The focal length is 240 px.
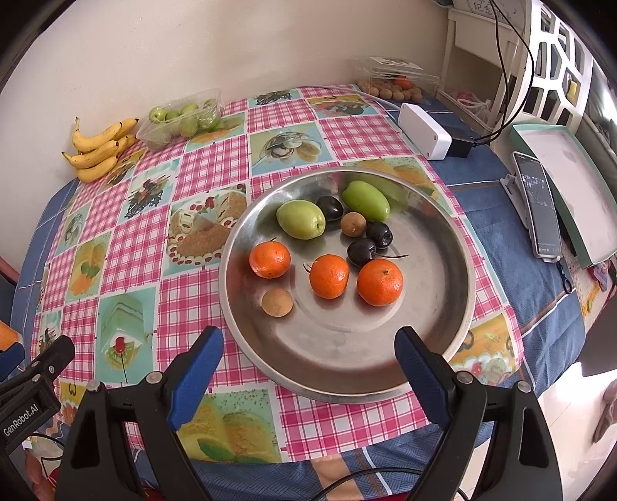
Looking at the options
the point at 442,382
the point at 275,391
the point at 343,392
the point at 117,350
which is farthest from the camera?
the point at 117,350

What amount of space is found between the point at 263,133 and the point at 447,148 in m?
0.290

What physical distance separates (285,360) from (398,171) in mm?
265

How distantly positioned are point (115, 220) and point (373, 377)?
1.406 feet

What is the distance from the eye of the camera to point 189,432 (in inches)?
6.09

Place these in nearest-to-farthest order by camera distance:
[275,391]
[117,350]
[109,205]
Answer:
[275,391] < [117,350] < [109,205]

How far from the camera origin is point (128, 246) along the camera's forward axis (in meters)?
0.265

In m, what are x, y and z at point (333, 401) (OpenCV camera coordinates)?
(0.018, 0.094, 0.143)

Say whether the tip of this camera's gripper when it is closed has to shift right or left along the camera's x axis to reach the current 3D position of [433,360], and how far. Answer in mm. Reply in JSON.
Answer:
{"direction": "right", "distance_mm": 47}

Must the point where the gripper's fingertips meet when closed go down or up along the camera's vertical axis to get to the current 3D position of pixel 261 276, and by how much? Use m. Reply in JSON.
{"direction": "up", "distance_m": 0.026}

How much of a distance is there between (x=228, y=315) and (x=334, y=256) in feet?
0.326

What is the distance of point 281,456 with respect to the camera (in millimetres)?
143

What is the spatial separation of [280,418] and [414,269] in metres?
0.184

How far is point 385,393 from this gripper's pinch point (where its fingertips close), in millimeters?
78

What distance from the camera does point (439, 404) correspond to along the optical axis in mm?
61

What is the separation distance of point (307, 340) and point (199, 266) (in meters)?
0.141

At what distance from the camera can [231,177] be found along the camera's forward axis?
0.982 feet

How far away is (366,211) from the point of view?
0.226m

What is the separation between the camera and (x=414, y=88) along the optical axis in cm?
39.3

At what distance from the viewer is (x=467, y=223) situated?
0.236m

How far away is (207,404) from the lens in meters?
0.170

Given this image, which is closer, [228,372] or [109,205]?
[228,372]

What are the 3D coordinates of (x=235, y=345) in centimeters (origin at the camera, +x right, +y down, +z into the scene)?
(-6.6, 7.3, 19.8)

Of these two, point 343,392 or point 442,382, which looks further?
point 343,392

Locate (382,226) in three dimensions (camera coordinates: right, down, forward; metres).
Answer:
(0.071, -0.036, 0.214)

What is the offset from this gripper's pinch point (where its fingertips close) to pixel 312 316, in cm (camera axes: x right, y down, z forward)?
(0.3, 1.0, 7.6)

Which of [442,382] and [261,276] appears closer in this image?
[442,382]
